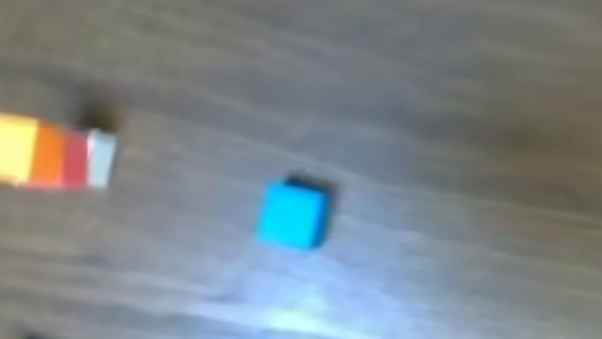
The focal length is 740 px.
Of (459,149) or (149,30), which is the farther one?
(149,30)

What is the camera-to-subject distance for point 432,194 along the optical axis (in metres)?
0.35

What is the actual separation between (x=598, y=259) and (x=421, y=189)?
80 mm

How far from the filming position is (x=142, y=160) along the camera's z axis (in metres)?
0.38

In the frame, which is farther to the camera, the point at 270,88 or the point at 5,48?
the point at 5,48

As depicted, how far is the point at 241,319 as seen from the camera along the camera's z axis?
0.36 m

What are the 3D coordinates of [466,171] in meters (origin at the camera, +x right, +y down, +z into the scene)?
(0.073, 0.002, 0.349)

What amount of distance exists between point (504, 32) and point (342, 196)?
0.10 m

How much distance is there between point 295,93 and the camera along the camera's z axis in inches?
14.43

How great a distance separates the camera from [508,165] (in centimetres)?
34.7

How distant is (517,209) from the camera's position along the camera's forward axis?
1.127 feet

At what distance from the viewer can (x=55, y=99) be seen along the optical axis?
39.1cm

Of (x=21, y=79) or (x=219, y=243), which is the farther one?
(x=21, y=79)

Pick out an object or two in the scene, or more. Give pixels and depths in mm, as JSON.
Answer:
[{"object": "blue cube", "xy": [293, 214], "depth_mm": 334}]

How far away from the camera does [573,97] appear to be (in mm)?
345

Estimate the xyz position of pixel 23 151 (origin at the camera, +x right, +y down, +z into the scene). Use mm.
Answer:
(-122, -8, 311)

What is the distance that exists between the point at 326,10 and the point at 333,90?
0.131 ft
